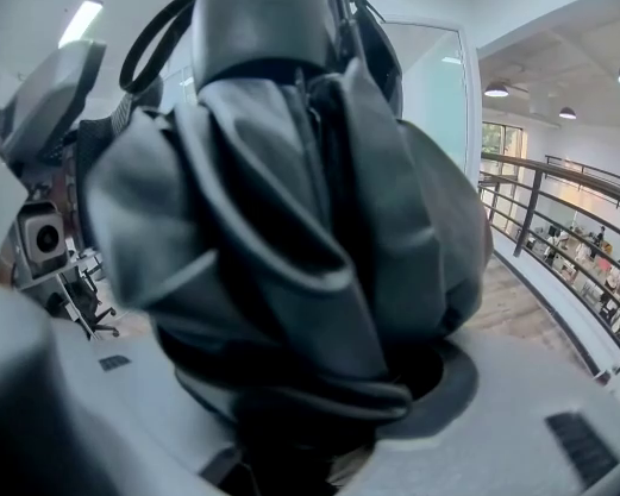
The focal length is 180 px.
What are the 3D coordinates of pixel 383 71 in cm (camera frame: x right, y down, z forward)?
(8.8, -21.2, 14.4)

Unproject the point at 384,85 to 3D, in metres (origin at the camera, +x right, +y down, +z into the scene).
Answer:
(0.089, -0.194, 0.151)

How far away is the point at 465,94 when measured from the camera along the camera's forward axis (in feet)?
3.310

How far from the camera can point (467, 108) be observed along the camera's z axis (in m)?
1.084

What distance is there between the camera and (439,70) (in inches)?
45.49

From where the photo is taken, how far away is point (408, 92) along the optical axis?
1884 millimetres

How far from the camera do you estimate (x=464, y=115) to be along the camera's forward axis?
3.810ft

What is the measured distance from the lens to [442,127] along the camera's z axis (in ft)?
5.197

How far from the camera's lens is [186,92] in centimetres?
145.0

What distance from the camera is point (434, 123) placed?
1683 millimetres
